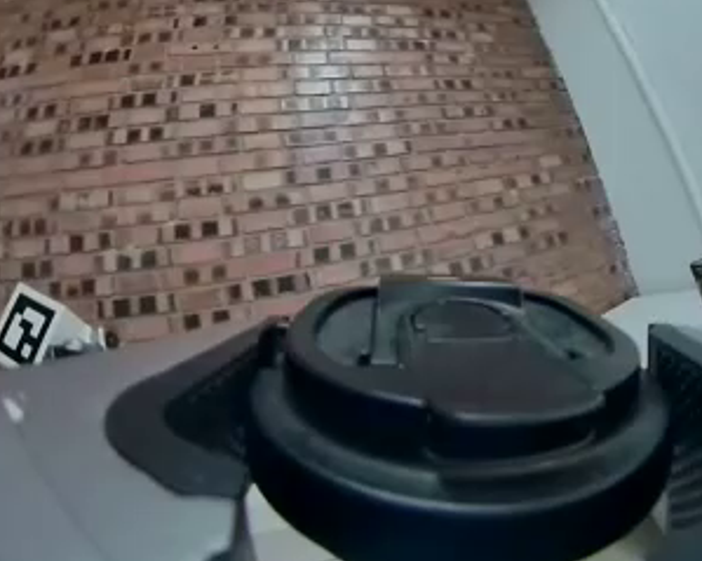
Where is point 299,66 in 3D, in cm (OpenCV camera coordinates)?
(-21.1, -68.7, 107.5)

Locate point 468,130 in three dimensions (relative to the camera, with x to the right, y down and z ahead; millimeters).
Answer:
(398, -516, 1120)

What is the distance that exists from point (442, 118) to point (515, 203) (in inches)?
15.73

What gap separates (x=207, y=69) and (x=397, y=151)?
0.689 meters

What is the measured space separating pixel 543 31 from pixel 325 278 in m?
1.450

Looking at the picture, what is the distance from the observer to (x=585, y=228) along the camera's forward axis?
1.145 meters

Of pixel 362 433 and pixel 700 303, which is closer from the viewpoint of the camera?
pixel 362 433

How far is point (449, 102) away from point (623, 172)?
0.744 m

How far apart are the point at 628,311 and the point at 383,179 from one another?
3.143 feet

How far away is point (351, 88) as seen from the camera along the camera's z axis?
42.82 inches

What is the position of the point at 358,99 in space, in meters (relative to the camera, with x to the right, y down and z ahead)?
(-0.001, -0.584, 1.088)

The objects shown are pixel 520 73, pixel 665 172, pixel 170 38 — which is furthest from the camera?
pixel 520 73

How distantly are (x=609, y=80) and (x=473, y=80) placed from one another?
21.88 inches

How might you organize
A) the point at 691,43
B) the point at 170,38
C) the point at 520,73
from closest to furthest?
the point at 691,43, the point at 170,38, the point at 520,73

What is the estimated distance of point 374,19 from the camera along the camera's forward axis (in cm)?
111.4

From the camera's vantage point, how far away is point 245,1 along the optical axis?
3.503ft

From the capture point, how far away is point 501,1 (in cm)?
118.4

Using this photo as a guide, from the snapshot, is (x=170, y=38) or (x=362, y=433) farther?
(x=170, y=38)

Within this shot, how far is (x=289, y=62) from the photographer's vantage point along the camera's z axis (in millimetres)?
1074

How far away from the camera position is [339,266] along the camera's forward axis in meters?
1.054

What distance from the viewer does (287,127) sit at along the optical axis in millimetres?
1063

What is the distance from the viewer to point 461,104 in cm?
112.2
